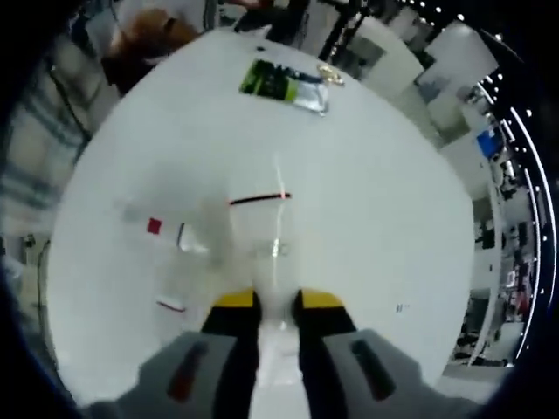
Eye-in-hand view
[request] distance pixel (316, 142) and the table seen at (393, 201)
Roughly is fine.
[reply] 17 cm
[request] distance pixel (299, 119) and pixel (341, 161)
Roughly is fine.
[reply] 9 cm
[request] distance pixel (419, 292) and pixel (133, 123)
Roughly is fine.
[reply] 59 cm
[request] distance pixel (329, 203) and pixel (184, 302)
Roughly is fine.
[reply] 22 cm
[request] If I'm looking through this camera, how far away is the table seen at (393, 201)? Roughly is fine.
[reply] 28 cm
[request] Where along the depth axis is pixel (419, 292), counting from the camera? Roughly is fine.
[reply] 26 cm
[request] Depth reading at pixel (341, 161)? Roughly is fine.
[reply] 26 cm
